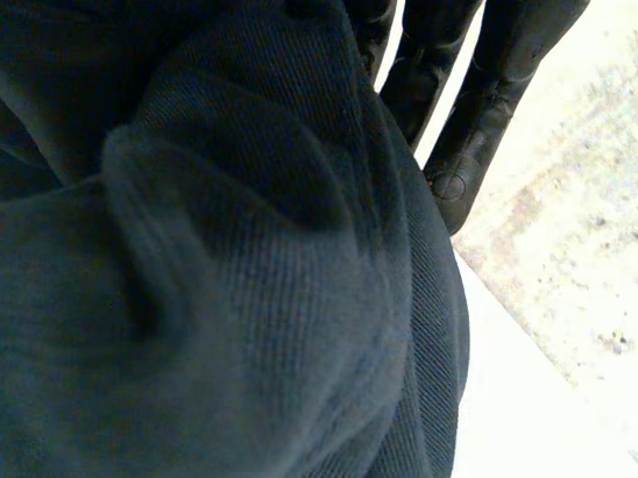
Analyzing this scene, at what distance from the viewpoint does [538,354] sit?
0.536 m

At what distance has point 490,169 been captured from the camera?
617 millimetres

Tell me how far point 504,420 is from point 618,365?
18.2 cm

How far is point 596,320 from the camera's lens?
1.778ft

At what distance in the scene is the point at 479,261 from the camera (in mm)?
616

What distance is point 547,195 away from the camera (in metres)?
0.579

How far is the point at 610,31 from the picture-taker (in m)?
0.557

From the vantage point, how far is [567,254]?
22.16 inches

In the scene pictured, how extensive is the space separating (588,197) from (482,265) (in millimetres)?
148

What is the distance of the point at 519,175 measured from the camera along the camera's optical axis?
59.9cm

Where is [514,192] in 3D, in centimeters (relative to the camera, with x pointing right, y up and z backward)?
(25.1, 6.0, -60.0)

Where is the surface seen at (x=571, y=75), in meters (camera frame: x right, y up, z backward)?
(0.314, 0.205, -0.576)

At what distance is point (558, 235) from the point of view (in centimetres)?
57.0

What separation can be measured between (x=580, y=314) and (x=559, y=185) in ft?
0.514

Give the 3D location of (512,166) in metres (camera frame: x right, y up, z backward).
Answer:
(0.252, 0.094, -0.604)
